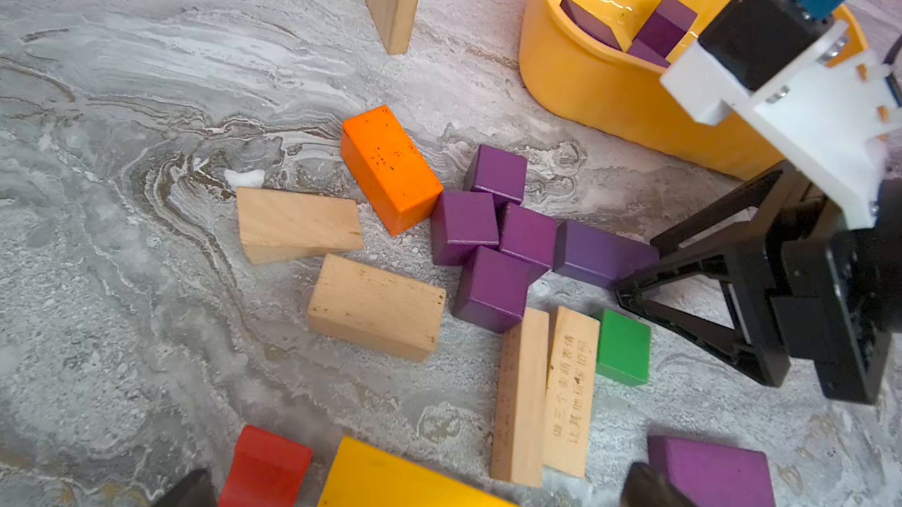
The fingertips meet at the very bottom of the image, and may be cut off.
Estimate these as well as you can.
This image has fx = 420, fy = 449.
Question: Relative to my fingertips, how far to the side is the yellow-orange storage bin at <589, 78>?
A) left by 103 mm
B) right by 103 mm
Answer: B

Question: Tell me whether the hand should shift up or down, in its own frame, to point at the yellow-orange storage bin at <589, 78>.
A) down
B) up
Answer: B

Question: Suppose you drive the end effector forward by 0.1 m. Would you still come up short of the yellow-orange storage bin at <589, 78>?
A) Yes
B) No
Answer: A

